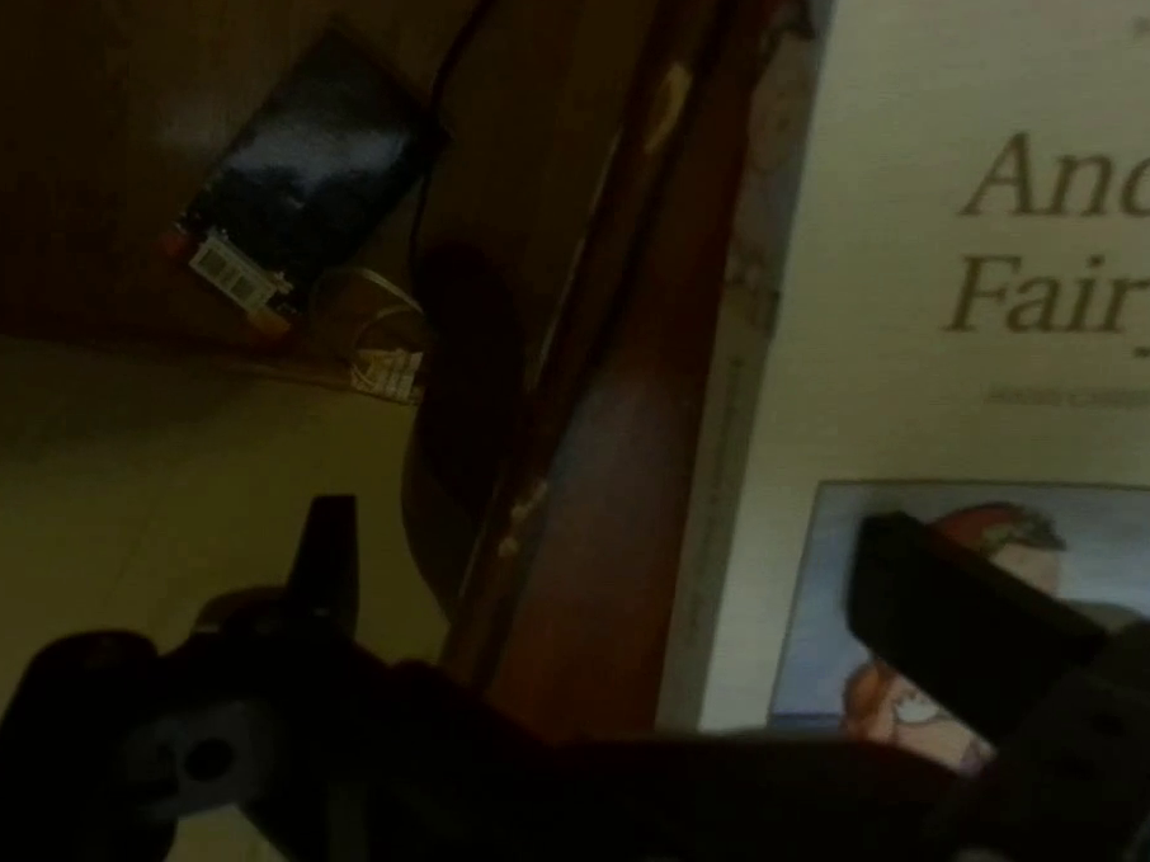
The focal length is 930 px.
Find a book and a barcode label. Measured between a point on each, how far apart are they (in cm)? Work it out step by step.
Book: at (975, 375), depth ≈ 13.9 cm
Barcode label: at (220, 263), depth ≈ 66.6 cm
Gap across the image ≈ 25.6 cm
Depth gap = 66.6 − 13.9 = 52.7 cm
Distance = √(gap across the image² + depth gap²) = √(25.6² + 52.7²) = 58.6 cm
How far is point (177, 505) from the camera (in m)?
0.50
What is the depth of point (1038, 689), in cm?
9.4
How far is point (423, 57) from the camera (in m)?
0.63
